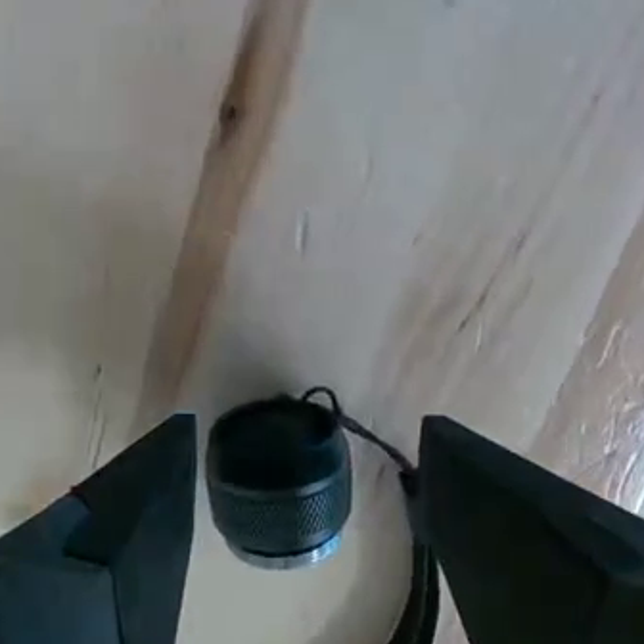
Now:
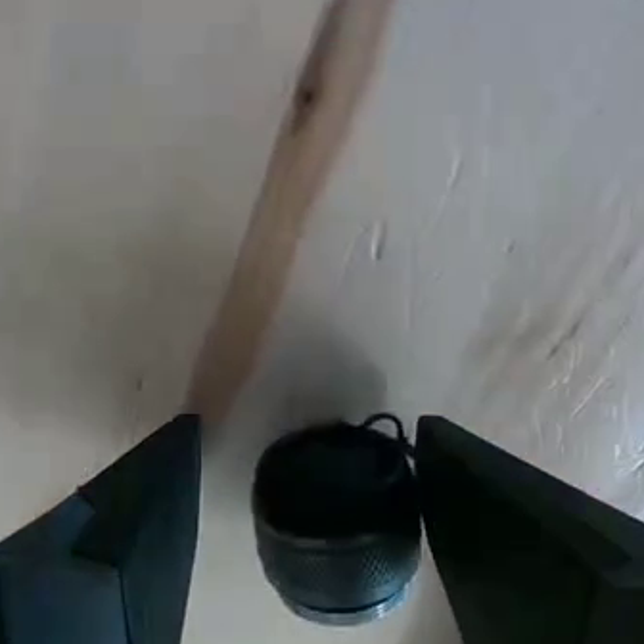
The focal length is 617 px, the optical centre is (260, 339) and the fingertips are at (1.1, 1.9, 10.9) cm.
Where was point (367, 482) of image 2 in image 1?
[306, 445]
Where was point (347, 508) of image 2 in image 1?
[289, 467]
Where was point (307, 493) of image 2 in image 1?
[254, 455]
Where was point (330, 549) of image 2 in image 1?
[266, 499]
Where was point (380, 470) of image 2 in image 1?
[318, 436]
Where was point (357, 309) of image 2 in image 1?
[288, 293]
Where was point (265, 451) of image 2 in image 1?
[216, 421]
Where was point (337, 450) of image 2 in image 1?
[281, 420]
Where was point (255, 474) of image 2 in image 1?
[208, 440]
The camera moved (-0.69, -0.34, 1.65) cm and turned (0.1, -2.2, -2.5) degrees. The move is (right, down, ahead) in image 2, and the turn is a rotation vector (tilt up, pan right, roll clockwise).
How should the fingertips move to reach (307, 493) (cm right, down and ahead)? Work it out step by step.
Match in image 1: (254, 455)
Lens distortion: small
Without the rotation = (254, 455) rotated by (-0.1, 2.2, 2.5) degrees = (273, 456)
Shift in y = 456 − 493 = -37 px
Pixels from centre = 456 − 339 = 117 px
Depth = (focal length × move down − pixels from centre × move ahead) ÷ shift = (617 × (-0.34) − 117 × 1.65) ÷ (-37) = (-209.78 − 193.05) ÷ (-37) = -402.83 ÷ (-37) = 10.9 cm
Right of the camera = (x − centre x) × depth ÷ focal length = (307 − 260) × 10.9 ÷ 617 = 0.8 cm
Down from the camera = (y − centre y) × depth ÷ focal length = (493 − 339) × 10.9 ÷ 617 = 2.7 cm
Offset = (right, down, depth) − fingertips = (0.8, 2.7, 10.9) − (1.1, 1.9, 10.9) = (-0.3, 0.8, 0.0) cm
Between the fingers? yes
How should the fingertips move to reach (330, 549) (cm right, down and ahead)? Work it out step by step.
Match in image 1: (266, 499)
Lens distortion: small
Without the rotation = (266, 499) rotated by (-0.1, 2.2, 2.5) degrees = (283, 501)
Shift in y = 501 − 549 = -48 px
Pixels from centre = 501 − 339 = 162 px
Depth = (focal length × move down − pixels from centre × move ahead) ÷ shift = (617 × (-0.34) − 162 × 1.65) ÷ (-48) = (-209.78 − 267.3) ÷ (-48) = -477.08 ÷ (-48) = 9.9 cm
Right of the camera = (x − centre x) × depth ÷ focal length = (330 − 260) × 9.9 ÷ 617 = 1.1 cm
Down from the camera = (y − centre y) × depth ÷ focal length = (549 − 339) × 9.9 ÷ 617 = 3.4 cm
Offset = (right, down, depth) − fingertips = (1.1, 3.4, 9.9) − (1.1, 1.9, 10.9) = (0.0, 1.5, -1.0) cm
Between the fingers? maybe
